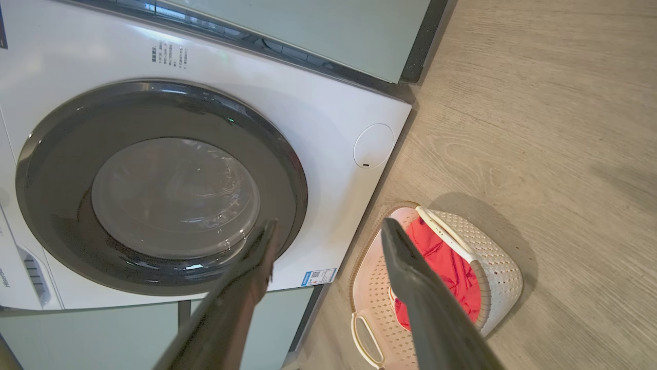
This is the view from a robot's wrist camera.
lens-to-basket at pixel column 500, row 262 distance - 34.4 centimetres
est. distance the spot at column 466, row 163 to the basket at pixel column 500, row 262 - 20.9 centimetres
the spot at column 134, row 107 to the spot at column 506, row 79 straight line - 60.6 centimetres
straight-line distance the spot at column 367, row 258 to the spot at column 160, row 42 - 51.3 centimetres
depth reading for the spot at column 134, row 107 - 36.6 centimetres
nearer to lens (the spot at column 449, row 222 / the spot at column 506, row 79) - The spot at column 449, row 222
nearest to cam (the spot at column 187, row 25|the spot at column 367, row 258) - The spot at column 187, row 25
